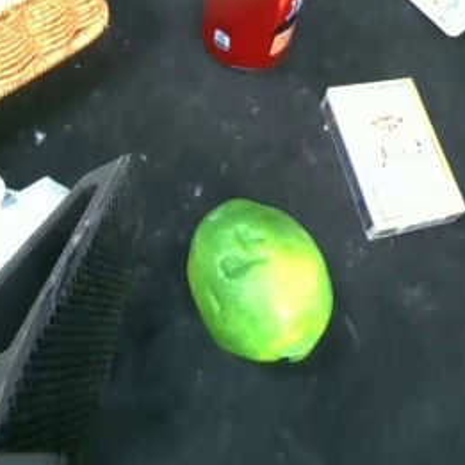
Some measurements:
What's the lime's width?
About 6.6 centimetres.

